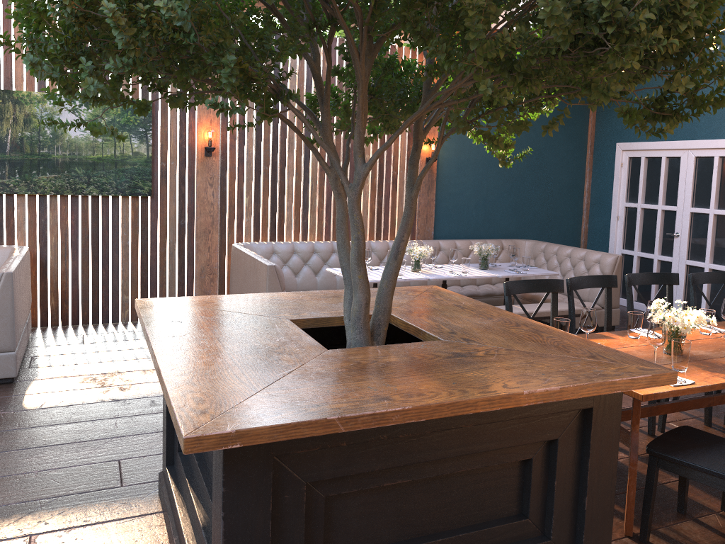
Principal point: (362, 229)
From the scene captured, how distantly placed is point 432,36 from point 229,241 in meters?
5.30

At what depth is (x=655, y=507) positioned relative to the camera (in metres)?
3.27

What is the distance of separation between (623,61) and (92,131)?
2.28m

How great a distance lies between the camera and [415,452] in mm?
2087

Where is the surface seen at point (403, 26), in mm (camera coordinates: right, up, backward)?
(136, 681, -2099)

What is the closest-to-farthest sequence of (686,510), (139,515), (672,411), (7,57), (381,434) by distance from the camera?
(381,434)
(139,515)
(686,510)
(672,411)
(7,57)

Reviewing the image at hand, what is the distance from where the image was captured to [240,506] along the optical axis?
1815 millimetres

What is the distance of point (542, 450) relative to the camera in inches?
92.9

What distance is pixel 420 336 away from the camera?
111 inches

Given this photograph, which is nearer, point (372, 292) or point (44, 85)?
point (372, 292)

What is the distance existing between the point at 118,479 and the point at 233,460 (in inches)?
76.5

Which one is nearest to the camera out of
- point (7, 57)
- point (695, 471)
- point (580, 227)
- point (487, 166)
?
point (695, 471)

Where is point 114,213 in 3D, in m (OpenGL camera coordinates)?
(-2.58, 0.17, -6.51)

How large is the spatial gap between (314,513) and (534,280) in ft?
8.47

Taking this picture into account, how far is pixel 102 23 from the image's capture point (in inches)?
82.4

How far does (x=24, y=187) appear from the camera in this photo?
6.09 meters

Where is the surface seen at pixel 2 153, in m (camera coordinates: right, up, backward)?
(-3.45, 0.73, -5.99)

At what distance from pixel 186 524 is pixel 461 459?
1216 millimetres

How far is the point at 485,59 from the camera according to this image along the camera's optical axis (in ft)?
7.03

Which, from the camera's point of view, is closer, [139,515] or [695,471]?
[695,471]

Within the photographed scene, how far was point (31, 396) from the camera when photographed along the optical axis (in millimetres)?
4492

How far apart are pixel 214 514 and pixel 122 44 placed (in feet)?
5.01

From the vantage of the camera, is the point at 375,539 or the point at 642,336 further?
the point at 642,336
